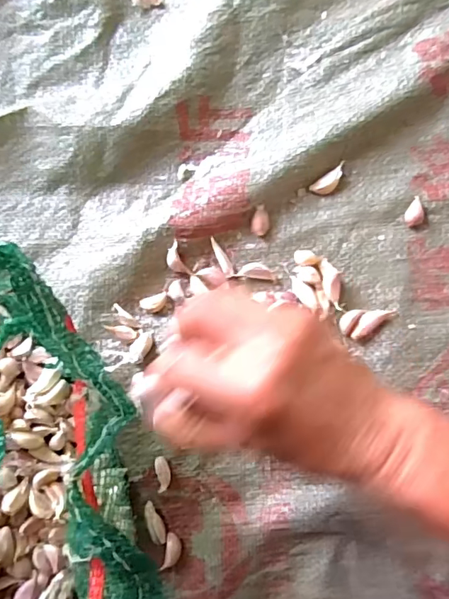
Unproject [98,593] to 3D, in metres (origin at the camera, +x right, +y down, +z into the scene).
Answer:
(-0.068, 0.157, 0.269)

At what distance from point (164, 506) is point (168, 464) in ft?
0.102

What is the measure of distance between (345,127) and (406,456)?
0.748 ft

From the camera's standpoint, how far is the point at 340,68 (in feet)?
1.223

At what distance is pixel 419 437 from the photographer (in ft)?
0.810

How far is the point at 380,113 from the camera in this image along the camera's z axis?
1.173 ft

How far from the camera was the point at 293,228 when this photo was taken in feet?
1.226

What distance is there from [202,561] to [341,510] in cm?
10.8

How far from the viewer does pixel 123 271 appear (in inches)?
14.47

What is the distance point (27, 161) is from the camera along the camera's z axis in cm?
38.6

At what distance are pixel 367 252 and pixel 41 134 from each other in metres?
0.260

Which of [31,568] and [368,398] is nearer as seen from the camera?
[368,398]

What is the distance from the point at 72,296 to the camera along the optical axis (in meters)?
0.376

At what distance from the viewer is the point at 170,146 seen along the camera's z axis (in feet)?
1.233

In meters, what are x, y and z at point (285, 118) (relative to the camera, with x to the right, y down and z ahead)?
(0.045, -0.135, 0.372)

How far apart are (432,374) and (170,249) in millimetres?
210

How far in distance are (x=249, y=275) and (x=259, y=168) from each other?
0.079 m

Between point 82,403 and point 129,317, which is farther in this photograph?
point 129,317

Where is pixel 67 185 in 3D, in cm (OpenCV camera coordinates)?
(-12.2, -8.9, 38.7)

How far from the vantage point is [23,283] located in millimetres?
291

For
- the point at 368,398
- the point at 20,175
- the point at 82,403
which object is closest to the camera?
the point at 368,398

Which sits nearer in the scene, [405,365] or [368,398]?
[368,398]

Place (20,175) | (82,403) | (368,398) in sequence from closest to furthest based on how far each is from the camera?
(368,398), (82,403), (20,175)
